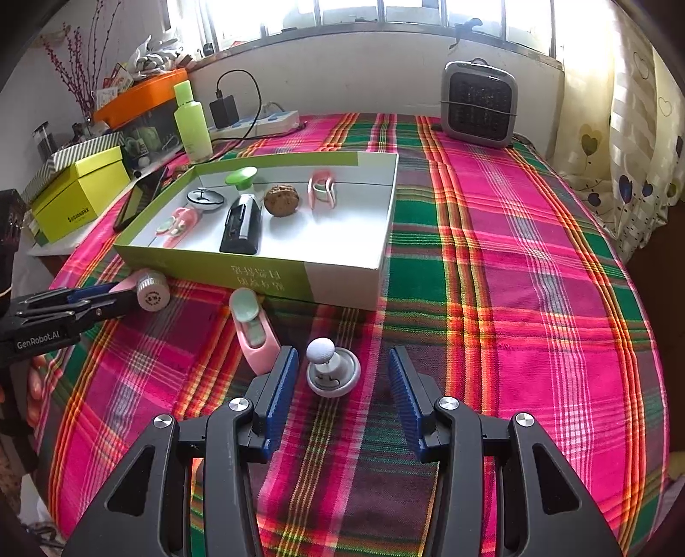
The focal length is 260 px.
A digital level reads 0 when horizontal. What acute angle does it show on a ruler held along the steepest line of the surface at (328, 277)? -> 90 deg
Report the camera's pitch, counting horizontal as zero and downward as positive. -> 48 deg
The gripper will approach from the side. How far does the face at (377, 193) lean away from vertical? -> 88 deg
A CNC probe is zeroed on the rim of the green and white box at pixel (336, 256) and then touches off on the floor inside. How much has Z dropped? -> 34 mm
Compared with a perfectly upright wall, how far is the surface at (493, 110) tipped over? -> 7 deg
